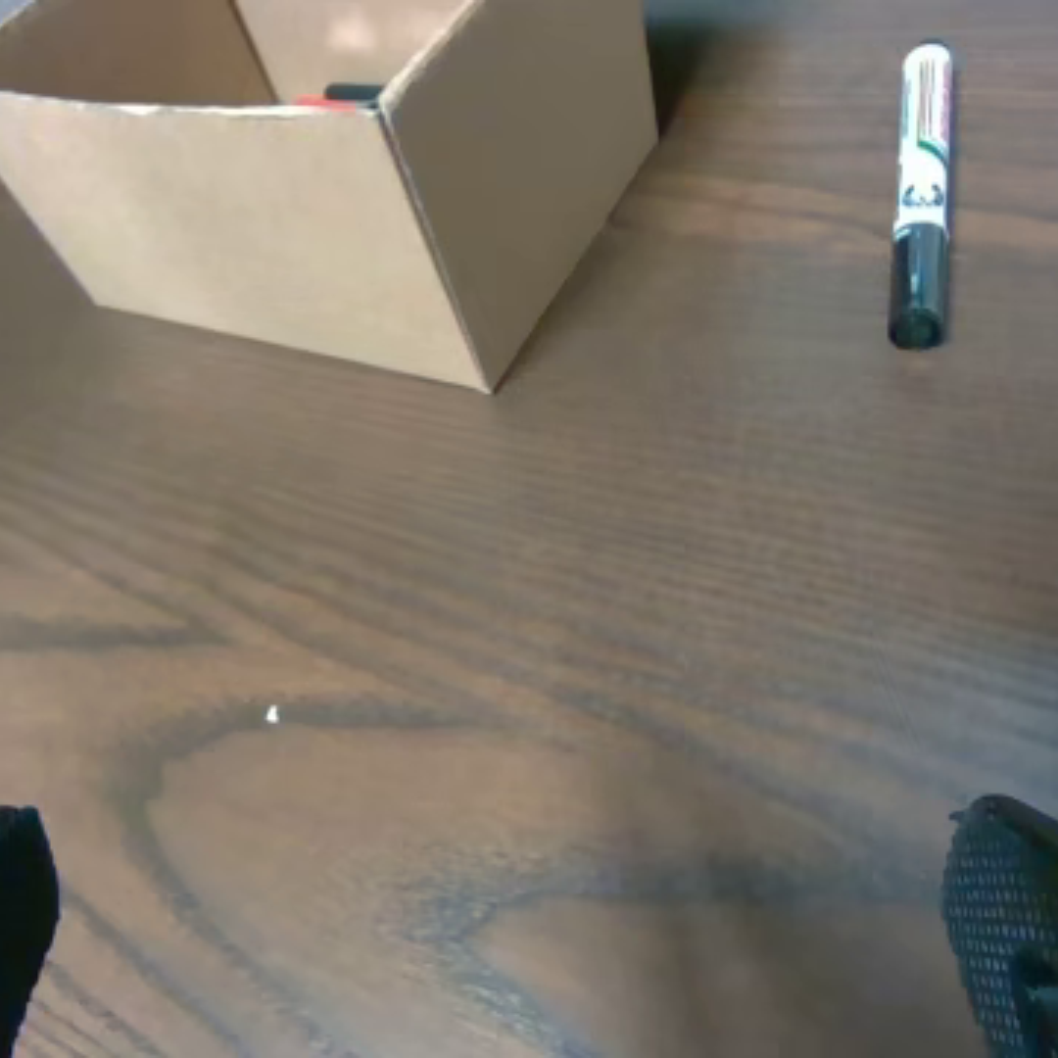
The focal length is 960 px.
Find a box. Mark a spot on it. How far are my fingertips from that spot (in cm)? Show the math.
Where the fingertips would meet: at (486, 875), depth ~ 9.5 cm
Box: at (368, 233), depth ~ 25.8 cm
Ahead = object depth - fingertip depth = 25.8 - 9.5 = 16.3 cm
Right of the fingertips ~ -3.2 cm
Down from the fingertips ~ -11.4 cm
Distance = sqrt(ahead**2 + right**2 + down**2) = sqrt(16.3**2 + (-3.2)**2 + (-11.4)**2) = 20.1 cm
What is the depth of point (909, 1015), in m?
0.17
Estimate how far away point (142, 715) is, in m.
0.26
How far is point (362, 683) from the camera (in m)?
0.25
